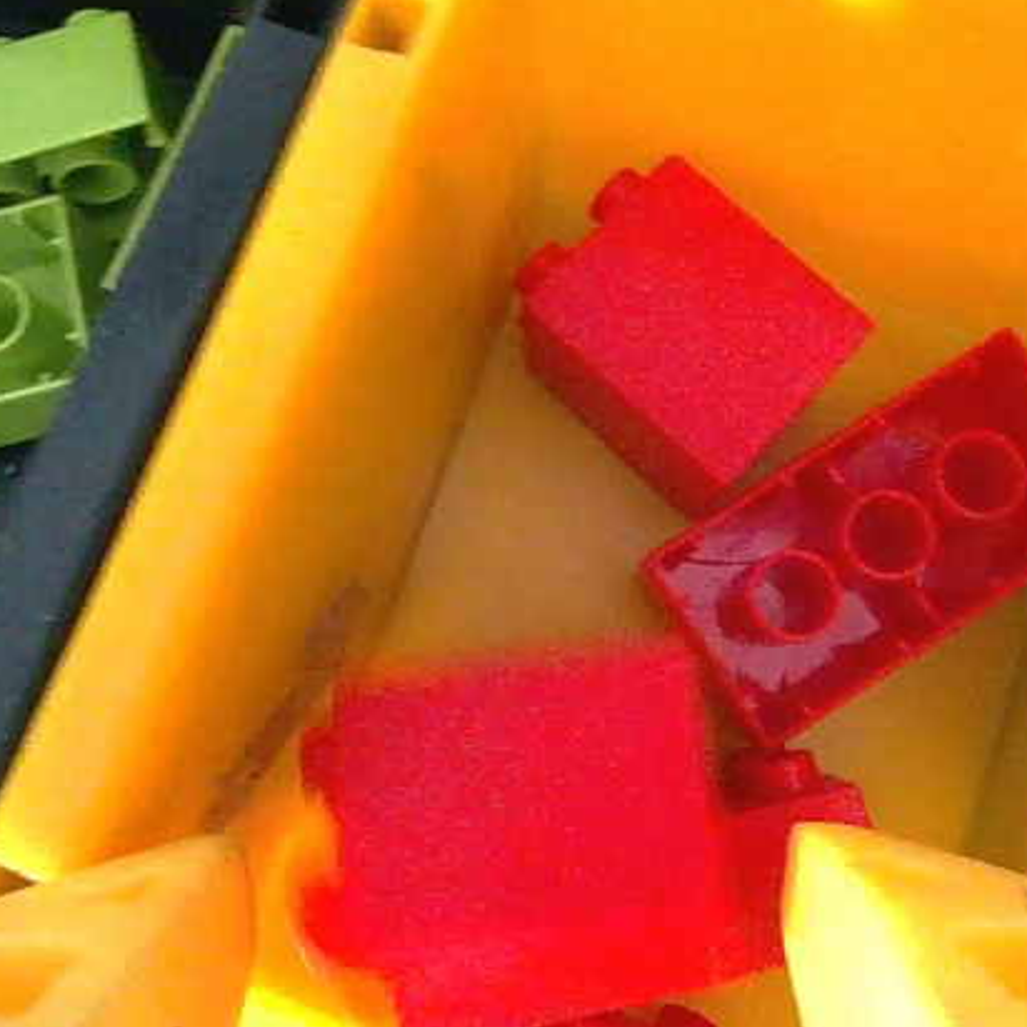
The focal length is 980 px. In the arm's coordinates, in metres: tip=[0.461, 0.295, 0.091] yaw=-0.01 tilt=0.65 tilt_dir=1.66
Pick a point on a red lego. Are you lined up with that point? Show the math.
Red lego: pixel (680, 331)
Going straight down, the gripper lands at: (530, 853)
Error right in the image ≈ 0.021 m
Error up in the image ≈ 0.066 m
Image right, in the arm's axes = (cos(yaw), sin(yaw)) = (cos(-0.01), sin(-0.01)) = (1.000, -0.010)
Image up, in the arm's axes = (-sin(yaw), cos(yaw)) = (0.010, 1.000)
Move = error right · image right + error up · image up = 0.021 · (1.000, -0.010) + 0.066 · (0.010, 1.000) = (0.022, 0.066) m
Target = tip + move = (0.461, 0.295) + (0.022, 0.066) = (0.483, 0.361) m
Distance to move = √(0.022² + 0.066²) = 0.070 m
Lined up (within 0.02 m)? 0.070 ≥ 0.02, so no
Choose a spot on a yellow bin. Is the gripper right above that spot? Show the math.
Yellow bin: pixel (1000, 118)
Going straight down, the gripper lands at: (530, 853)
Error right in the image ≈ 0.056 m
Error up in the image ≈ 0.082 m
Image right, in the arm's axes = (cos(yaw), sin(yaw)) = (cos(-0.01), sin(-0.01)) = (1.000, -0.010)
Image up, in the arm's axes = (-sin(yaw), cos(yaw)) = (0.010, 1.000)
Move = error right · image right + error up · image up = 0.056 · (1.000, -0.010) + 0.082 · (0.010, 1.000) = (0.057, 0.081) m
Target = tip + move = (0.461, 0.295) + (0.057, 0.081) = (0.518, 0.376) m
Distance to move = √(0.057² + 0.081²) = 0.099 m
Lined up (within 0.02 m)? 0.099 ≥ 0.02, so no
